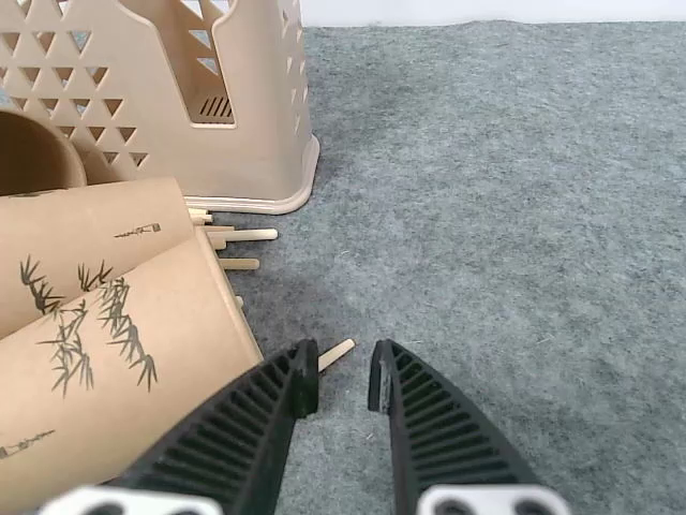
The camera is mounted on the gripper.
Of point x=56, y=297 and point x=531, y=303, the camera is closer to point x=56, y=297.
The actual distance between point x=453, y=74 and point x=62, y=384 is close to 12.5 in.
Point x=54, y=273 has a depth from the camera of 6.5 in.
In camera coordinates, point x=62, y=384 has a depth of 5.4 in.
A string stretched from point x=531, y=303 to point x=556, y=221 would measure 2.3 in.
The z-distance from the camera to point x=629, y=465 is 7.0 in.
